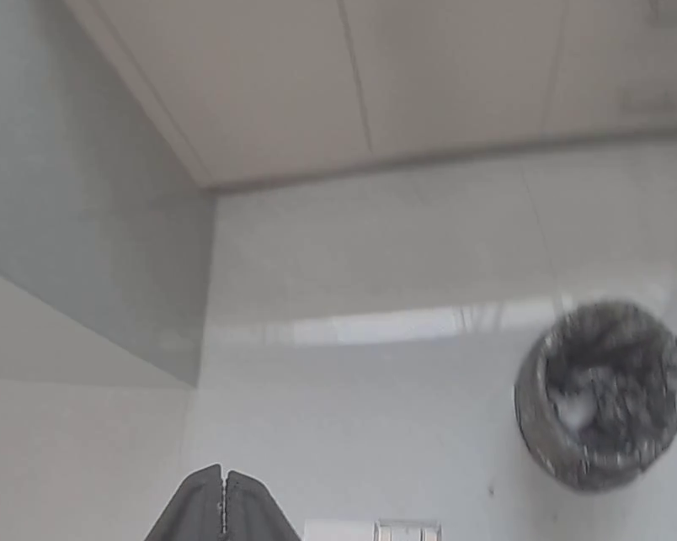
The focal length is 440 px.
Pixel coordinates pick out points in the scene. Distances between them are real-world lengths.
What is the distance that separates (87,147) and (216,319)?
511mm

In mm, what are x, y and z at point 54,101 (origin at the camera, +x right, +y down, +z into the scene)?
(-393, -246, 504)

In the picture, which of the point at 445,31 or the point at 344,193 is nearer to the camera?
the point at 445,31

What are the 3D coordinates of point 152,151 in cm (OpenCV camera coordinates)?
(-36.0, -24.1, 79.1)

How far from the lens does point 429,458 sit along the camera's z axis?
79.1 cm

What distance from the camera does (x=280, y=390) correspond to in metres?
0.88

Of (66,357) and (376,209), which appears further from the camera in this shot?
(376,209)

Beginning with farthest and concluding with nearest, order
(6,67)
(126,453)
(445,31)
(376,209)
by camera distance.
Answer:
(376,209) → (126,453) → (445,31) → (6,67)

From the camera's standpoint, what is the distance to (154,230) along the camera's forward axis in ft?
2.55

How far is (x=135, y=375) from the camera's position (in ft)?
2.65

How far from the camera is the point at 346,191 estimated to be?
1.08 meters

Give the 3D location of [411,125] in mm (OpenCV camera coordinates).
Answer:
(157, -293, 889)

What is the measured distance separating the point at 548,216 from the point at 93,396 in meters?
1.14

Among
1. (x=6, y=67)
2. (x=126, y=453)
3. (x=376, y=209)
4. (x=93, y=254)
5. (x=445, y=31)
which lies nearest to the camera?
(x=6, y=67)

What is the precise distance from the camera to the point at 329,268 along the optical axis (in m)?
0.99

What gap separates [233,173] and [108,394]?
0.61m

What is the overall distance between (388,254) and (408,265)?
51 millimetres

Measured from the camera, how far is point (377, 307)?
94.0 centimetres

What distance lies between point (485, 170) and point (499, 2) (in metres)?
0.46

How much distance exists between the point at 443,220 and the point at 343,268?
0.832 feet

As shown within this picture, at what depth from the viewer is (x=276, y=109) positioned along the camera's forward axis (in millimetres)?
817

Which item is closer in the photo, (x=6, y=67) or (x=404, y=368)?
(x=6, y=67)

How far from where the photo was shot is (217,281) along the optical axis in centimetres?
102.0
